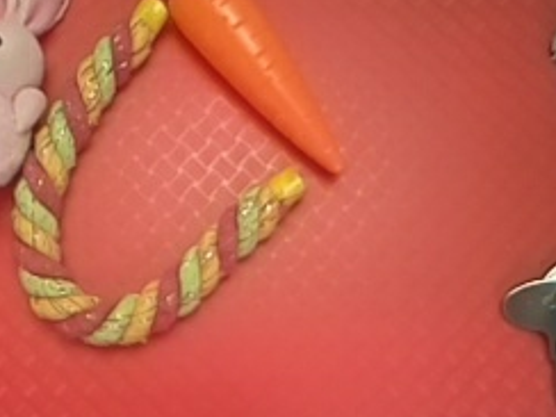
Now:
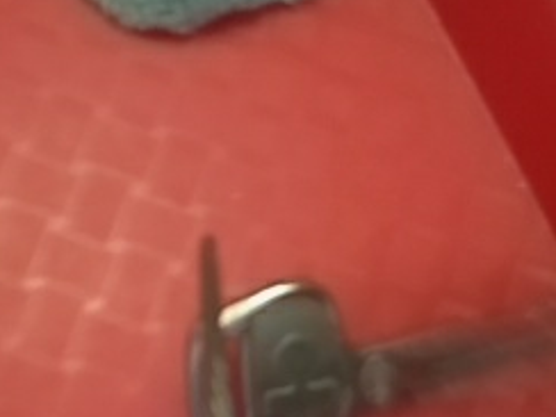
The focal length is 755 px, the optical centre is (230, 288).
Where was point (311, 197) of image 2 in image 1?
out of view
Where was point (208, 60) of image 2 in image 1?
out of view
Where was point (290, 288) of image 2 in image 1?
out of view
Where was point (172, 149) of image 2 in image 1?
out of view
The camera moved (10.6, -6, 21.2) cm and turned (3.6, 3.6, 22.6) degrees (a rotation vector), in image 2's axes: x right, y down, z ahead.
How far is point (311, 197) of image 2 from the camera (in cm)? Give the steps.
Match in image 1: out of view, so can't triangulate
Depth by eye: about 10.0 cm
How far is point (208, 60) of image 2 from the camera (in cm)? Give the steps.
Match in image 1: out of view, so can't triangulate
Depth by eye: about 10.2 cm
